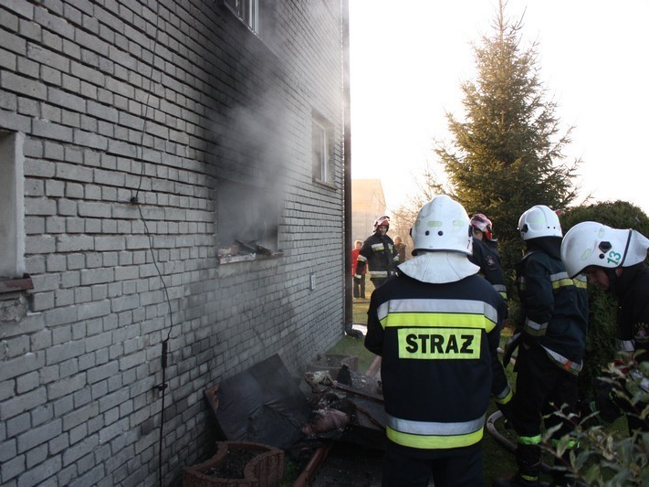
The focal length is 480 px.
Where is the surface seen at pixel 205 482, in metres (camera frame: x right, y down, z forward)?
(-0.80, 1.62, 3.21)

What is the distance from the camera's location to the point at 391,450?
2.83m

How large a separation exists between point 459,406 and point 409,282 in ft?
2.39

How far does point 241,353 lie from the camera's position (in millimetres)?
4896

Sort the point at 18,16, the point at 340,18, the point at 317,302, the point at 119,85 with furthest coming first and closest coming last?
the point at 340,18, the point at 317,302, the point at 119,85, the point at 18,16

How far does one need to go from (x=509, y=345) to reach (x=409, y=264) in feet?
7.86

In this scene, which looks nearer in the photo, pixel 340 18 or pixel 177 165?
pixel 177 165

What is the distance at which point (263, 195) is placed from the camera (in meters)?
5.93

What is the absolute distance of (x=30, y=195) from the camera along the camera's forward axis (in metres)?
2.47

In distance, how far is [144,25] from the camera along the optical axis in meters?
3.46

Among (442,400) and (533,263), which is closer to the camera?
(442,400)

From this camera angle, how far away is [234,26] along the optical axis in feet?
16.1

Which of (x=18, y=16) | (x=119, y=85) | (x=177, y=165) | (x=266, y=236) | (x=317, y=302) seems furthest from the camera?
(x=317, y=302)

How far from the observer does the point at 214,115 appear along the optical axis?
4503mm

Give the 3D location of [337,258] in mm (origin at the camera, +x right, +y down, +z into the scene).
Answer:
(243, 282, 9256)

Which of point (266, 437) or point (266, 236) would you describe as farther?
point (266, 236)

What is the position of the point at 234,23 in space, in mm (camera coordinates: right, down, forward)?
(-933, -2268, 4901)

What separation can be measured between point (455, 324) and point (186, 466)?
2.48 metres

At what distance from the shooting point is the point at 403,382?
8.99 ft

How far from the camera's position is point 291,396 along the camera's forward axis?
16.5 ft

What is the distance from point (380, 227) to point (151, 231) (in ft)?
25.0

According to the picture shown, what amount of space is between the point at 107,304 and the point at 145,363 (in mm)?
602

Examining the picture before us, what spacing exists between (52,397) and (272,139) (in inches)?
159
